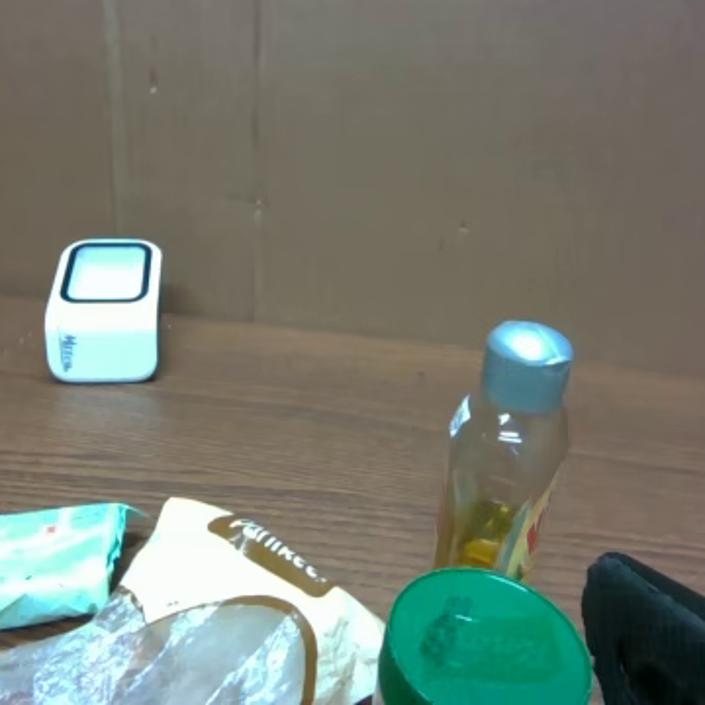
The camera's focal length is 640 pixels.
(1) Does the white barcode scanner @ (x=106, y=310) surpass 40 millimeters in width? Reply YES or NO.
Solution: YES
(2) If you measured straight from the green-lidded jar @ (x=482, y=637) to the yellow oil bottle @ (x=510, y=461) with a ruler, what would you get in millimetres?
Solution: 64 millimeters
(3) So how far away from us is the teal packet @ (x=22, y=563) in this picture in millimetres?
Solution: 310 millimeters
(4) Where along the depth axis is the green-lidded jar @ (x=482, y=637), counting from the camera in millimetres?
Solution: 208 millimeters
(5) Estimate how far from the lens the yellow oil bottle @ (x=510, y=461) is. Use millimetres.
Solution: 238 millimeters
